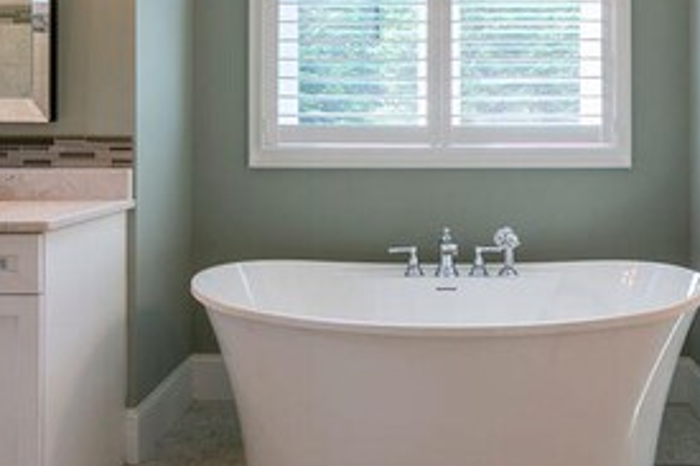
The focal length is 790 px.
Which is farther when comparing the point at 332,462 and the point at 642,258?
the point at 642,258

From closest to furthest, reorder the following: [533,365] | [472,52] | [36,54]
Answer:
[533,365], [36,54], [472,52]

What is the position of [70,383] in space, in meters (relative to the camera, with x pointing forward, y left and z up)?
(2.33, 0.78, -0.41)

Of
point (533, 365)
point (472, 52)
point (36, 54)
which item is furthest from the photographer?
point (472, 52)

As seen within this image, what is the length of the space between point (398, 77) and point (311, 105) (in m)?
0.37

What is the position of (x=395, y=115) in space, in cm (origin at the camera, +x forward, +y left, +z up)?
(316, -19, 48)

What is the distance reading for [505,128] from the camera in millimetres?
3121

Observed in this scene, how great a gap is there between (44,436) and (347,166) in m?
1.50

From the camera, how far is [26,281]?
2.13 metres

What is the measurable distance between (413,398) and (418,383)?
0.05m

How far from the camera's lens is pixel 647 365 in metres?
2.23

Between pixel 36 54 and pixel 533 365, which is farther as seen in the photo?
pixel 36 54

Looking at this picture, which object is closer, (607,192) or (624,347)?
(624,347)

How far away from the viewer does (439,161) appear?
124 inches

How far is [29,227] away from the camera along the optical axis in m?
2.10

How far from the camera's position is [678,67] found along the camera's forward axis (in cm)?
305

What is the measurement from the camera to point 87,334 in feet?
8.03

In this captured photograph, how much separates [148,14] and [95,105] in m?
0.37

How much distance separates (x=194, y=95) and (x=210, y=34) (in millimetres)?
255

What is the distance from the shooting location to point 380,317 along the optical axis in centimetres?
299

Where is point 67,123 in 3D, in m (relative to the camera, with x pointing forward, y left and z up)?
(2.67, 0.94, 0.37)

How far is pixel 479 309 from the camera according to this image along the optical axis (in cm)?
295

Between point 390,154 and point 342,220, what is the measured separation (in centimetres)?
33
